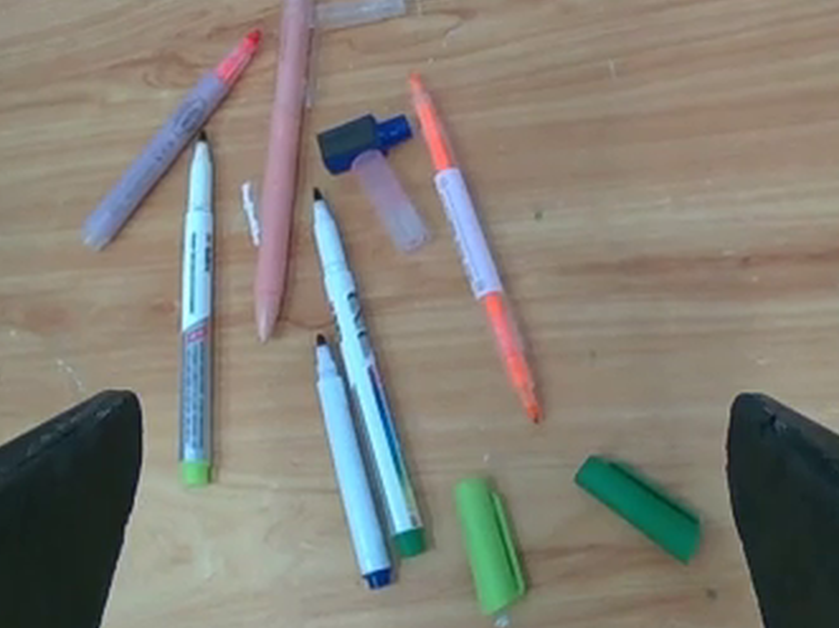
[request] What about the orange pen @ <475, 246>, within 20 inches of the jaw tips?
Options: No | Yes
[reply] Yes
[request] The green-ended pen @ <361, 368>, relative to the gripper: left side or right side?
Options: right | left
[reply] left
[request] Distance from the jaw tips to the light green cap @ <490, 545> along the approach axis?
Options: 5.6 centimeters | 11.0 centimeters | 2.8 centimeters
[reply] 5.6 centimeters
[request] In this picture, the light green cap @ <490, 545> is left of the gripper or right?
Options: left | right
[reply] right
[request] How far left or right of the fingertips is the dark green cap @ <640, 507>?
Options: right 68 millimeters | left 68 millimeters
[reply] right 68 millimeters
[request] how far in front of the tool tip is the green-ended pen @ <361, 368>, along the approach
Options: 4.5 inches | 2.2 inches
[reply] 4.5 inches
